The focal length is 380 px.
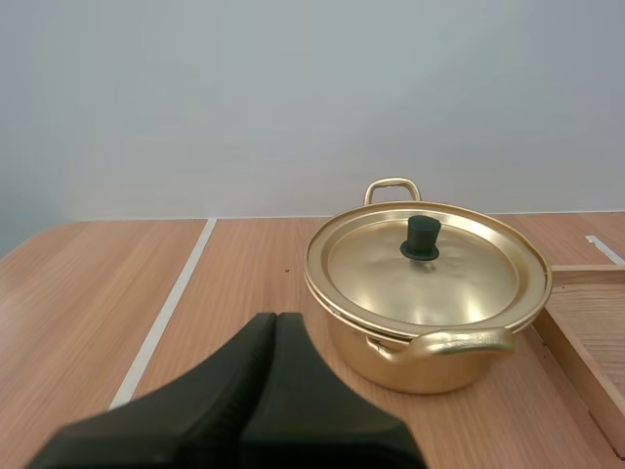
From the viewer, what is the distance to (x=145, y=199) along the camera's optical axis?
48.2cm

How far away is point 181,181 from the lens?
467mm

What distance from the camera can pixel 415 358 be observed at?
208 millimetres

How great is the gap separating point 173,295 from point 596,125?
490 mm

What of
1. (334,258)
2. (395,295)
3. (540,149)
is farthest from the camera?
(540,149)

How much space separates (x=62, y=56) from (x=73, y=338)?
0.289m

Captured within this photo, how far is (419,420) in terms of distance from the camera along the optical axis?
0.243 meters

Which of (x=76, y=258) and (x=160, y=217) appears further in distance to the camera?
(x=160, y=217)

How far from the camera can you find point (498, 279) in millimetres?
250

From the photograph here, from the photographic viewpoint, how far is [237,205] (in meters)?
0.485

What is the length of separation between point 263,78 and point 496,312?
32.0cm

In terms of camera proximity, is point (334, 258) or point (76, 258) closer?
point (334, 258)

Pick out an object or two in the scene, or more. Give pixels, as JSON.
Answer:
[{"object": "pot", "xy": [430, 364]}]

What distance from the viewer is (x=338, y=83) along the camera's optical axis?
1.322ft

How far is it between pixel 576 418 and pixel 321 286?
18.4cm

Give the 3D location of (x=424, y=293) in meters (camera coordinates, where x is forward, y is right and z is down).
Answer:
(0.239, 0.066, 0.038)

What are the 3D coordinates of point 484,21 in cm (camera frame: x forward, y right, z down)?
(36.9, 16.2, -20.8)

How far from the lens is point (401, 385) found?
0.826 feet
